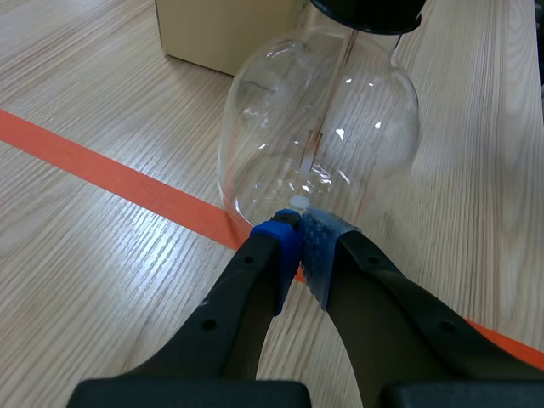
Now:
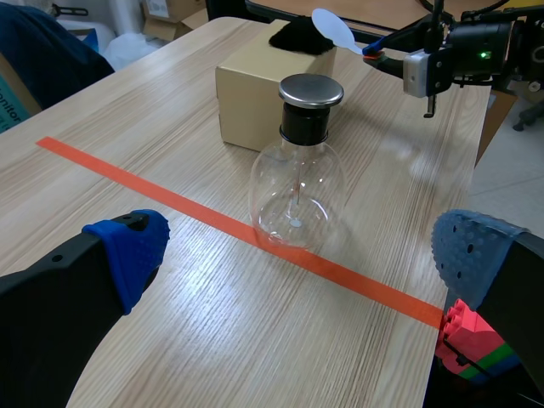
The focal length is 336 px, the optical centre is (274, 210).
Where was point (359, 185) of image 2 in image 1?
hidden
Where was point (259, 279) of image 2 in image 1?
hidden
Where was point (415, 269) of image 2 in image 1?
[501, 283]
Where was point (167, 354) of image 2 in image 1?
out of view
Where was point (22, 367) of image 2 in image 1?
on the gripper
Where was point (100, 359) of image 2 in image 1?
out of view
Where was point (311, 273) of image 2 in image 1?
hidden
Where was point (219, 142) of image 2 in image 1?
[158, 55]
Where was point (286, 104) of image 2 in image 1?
out of view
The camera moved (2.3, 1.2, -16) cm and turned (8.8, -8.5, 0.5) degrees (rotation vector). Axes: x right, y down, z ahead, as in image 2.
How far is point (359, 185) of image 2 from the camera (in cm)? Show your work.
Match in image 1: hidden, so can't triangulate
Estimated depth ≈ 39.5 cm
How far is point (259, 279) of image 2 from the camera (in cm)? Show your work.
Match in image 1: hidden, so can't triangulate
Estimated depth ≈ 31.3 cm
